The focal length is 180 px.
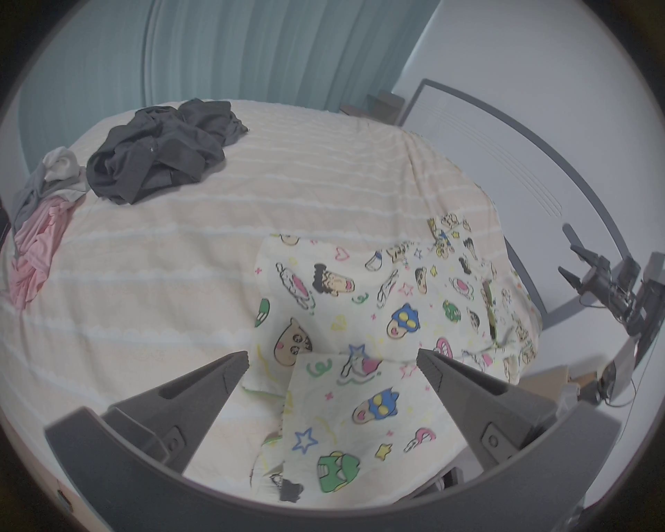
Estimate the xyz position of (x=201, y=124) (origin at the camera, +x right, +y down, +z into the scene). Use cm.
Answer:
(-30.5, -33.1, 29.4)

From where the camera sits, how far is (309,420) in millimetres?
135

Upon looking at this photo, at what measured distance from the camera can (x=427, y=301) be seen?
0.266 metres

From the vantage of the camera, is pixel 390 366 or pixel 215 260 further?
pixel 215 260

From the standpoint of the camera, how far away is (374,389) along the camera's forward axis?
0.161m

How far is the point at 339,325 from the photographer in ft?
0.674

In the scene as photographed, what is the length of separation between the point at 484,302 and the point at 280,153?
1.958 ft

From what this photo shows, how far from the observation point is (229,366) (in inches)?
2.91

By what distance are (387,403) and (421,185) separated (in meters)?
0.561

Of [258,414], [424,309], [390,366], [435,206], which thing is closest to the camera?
[258,414]

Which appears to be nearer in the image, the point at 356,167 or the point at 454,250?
the point at 454,250

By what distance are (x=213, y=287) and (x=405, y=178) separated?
1.896 ft

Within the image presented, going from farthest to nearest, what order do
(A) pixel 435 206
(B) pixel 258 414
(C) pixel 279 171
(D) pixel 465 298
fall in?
(A) pixel 435 206 > (C) pixel 279 171 > (D) pixel 465 298 > (B) pixel 258 414

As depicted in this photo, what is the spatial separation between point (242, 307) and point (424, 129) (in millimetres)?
1304

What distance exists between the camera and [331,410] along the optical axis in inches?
5.55

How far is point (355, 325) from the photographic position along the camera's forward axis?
0.680ft

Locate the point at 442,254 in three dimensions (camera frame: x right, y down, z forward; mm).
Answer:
(245, -25, 355)

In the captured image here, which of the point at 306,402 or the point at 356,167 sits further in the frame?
the point at 356,167

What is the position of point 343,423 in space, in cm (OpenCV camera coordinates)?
(1.2, 15.8, 14.4)

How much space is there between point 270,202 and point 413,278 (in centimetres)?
27.3

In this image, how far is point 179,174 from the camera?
9.29 inches

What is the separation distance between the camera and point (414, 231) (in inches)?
14.41

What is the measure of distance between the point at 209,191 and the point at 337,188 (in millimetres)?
261
